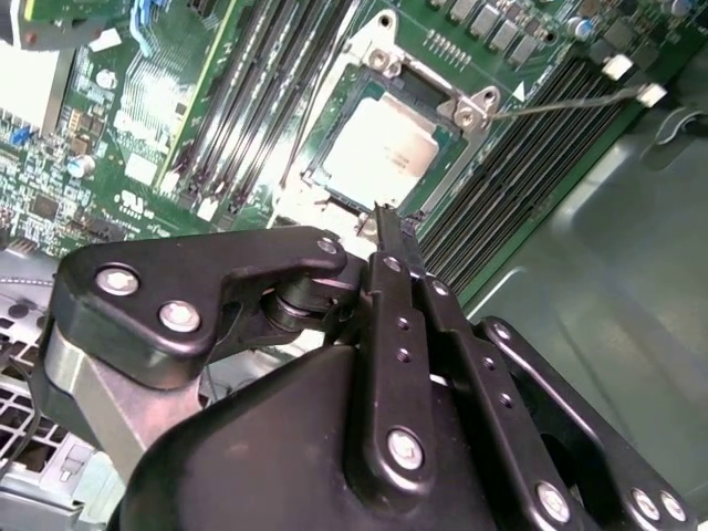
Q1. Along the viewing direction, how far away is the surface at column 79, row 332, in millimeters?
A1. I'd estimate 66 millimeters.

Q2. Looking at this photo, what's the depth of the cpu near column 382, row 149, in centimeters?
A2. Approximately 19.8 centimeters.

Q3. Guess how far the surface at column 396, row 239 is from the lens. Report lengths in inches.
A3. That's 5.7 inches.

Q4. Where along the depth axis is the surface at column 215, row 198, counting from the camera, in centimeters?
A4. 20.4 centimeters from the camera.

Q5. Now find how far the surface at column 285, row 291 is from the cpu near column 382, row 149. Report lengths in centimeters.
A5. It comes to 11.2 centimeters.

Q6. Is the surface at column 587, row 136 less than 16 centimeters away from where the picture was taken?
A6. No.

